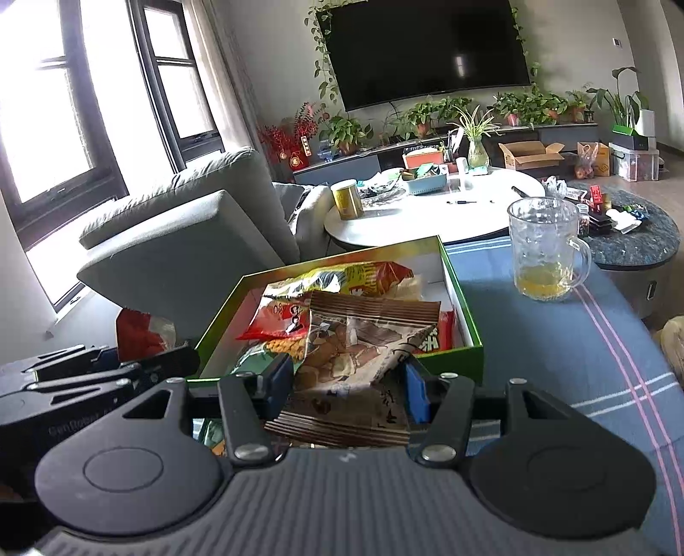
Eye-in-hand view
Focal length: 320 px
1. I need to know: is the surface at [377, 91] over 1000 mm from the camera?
Yep
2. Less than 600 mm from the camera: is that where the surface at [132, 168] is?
Nope
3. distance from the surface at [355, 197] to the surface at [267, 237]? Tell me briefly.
383 mm
